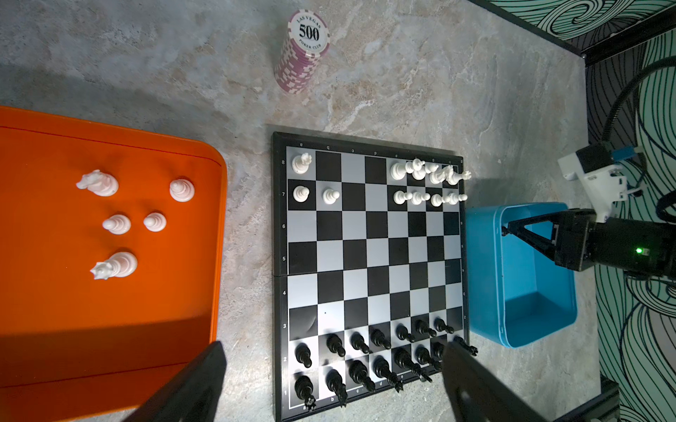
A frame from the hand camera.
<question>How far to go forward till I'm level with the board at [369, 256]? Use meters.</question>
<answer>That'd be 0.175 m.</answer>
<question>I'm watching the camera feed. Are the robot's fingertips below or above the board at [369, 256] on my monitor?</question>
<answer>In the photo, the robot's fingertips are below the board at [369, 256].</answer>
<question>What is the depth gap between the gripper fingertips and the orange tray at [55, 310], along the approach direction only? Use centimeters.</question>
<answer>7.9 cm from the fingertips.</answer>
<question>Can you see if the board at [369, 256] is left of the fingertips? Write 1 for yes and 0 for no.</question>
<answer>0</answer>
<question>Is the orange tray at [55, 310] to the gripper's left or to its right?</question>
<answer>That's left.</answer>
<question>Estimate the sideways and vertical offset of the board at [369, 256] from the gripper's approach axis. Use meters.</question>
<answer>To line the gripper up with the board at [369, 256] in its own frame, it should move 0.046 m to the right and 0.081 m down.</answer>
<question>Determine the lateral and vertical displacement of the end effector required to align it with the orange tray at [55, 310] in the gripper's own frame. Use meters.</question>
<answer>Move 0.220 m to the left and 0.059 m down.</answer>
